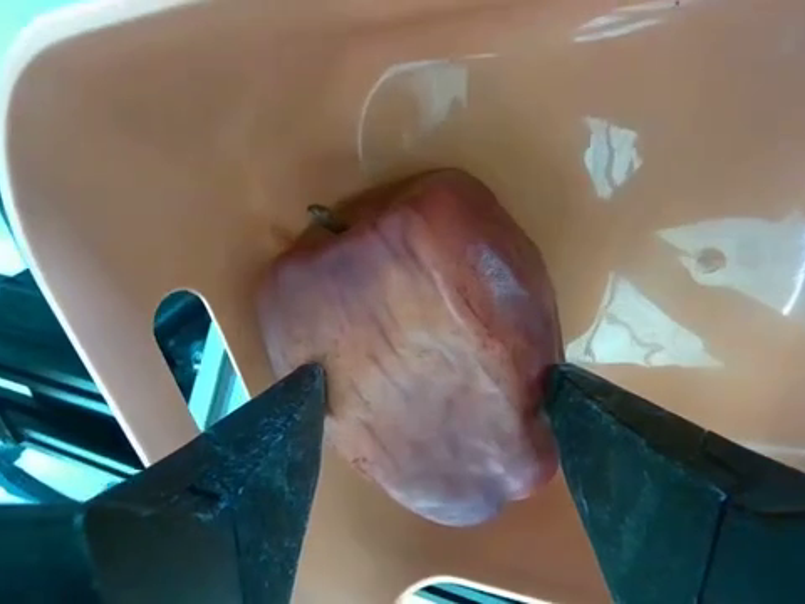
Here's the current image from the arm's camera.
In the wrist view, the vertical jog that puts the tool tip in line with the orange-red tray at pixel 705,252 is 24 millimetres up.
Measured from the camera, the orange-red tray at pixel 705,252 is 120 millimetres away.
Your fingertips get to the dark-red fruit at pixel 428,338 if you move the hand 5 millimetres left, 13 millimetres up and 1 millimetre back.
